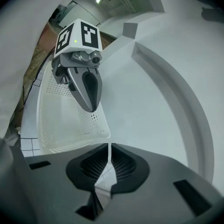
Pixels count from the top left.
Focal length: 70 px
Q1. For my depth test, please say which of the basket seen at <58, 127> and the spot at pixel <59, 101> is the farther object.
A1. the spot at pixel <59, 101>

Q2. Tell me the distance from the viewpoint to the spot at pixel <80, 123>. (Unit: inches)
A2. 16.2 inches

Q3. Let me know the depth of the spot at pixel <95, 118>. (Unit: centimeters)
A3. 34.8 centimeters

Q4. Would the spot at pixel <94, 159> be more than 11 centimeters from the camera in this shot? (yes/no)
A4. no

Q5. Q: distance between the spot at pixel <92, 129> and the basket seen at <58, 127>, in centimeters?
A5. 19.5 centimeters

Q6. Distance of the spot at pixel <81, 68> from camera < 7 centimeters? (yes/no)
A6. no

